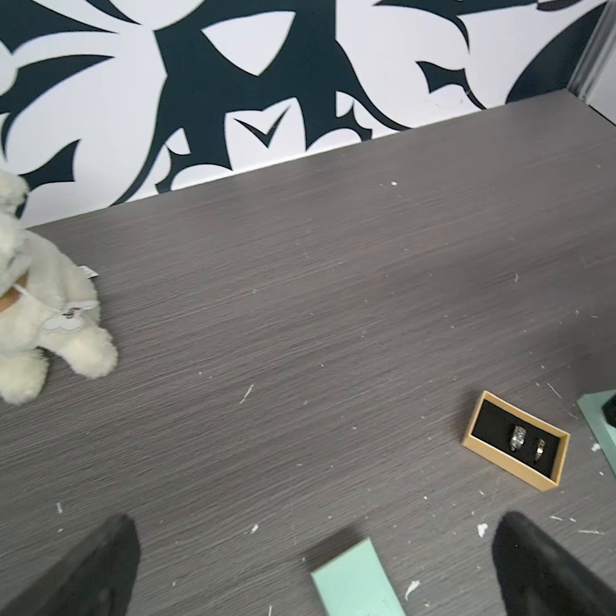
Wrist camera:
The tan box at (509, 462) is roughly 54 millimeters across.
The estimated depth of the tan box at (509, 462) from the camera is 328 millimeters.
